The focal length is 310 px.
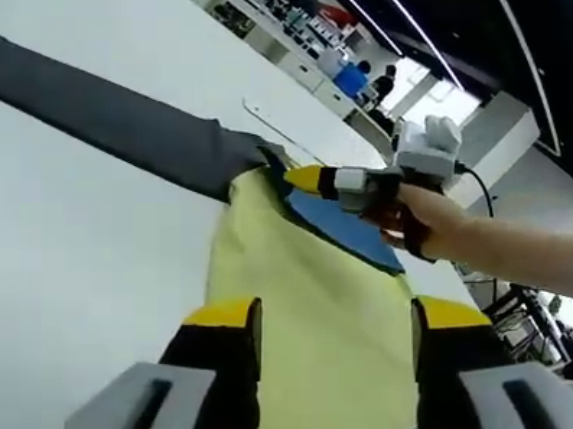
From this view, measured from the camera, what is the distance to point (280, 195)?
0.39m

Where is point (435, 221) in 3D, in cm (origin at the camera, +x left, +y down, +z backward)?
(-14.8, 1.0, -28.0)

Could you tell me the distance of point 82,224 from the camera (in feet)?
0.58

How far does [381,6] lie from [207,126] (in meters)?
6.35

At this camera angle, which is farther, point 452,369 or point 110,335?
point 110,335

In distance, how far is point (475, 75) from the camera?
4.05 meters

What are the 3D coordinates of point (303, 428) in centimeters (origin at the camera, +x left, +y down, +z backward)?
(-0.5, 15.4, -17.9)

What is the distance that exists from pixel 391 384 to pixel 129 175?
319mm

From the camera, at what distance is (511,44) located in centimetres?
248.6

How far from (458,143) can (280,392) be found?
293 mm

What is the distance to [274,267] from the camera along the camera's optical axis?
0.954ft

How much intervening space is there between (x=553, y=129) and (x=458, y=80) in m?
2.17

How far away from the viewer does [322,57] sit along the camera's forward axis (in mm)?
2847

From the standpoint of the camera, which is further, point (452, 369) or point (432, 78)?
point (432, 78)

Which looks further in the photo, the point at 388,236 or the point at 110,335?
the point at 388,236

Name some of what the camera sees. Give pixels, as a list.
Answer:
- white table (31, 252)

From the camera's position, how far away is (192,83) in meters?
0.45

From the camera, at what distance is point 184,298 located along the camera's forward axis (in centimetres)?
20.3
